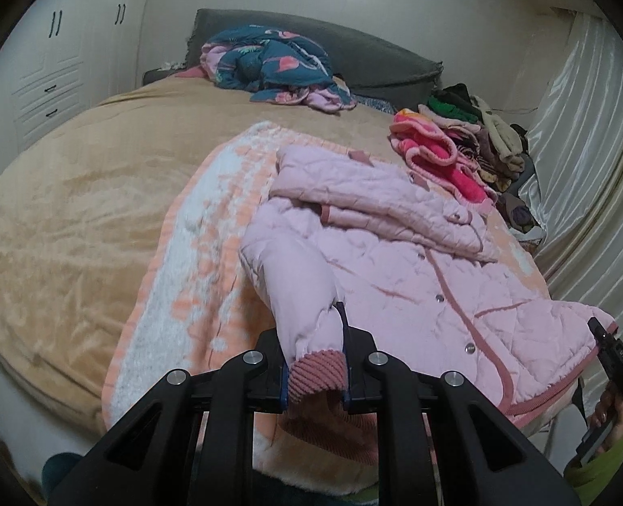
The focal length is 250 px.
orange-and-white fleece blanket pixel: (201, 252)
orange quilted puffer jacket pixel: Orange quilted puffer jacket not visible.
pixel of the pink quilted jacket: (395, 252)
measured depth of the blue patterned quilt (millimeters): 948
